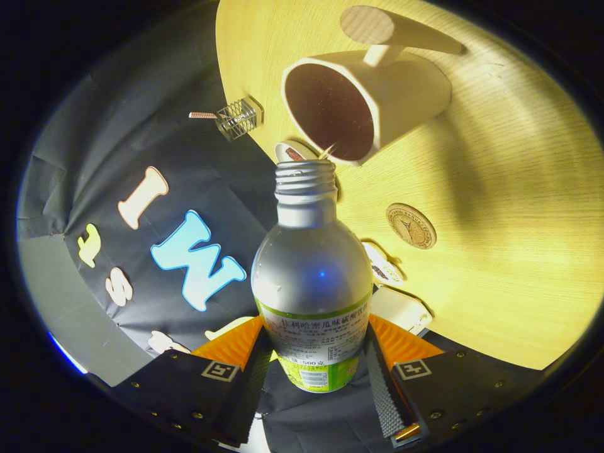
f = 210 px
Q1. how far away is the bottle at pixel 312,277 from the round coaster at pixel 411,225
In millimeters, please.
A1. 287 mm.

Q2. Measure the straight-line distance from the cup at pixel 394,100 to point 409,368. In millimeters, please.
A2. 142 mm.

Q3. Tell me which of the round coaster at pixel 411,225 and point 467,235 sits nearer to the lens.
A3. Point 467,235.

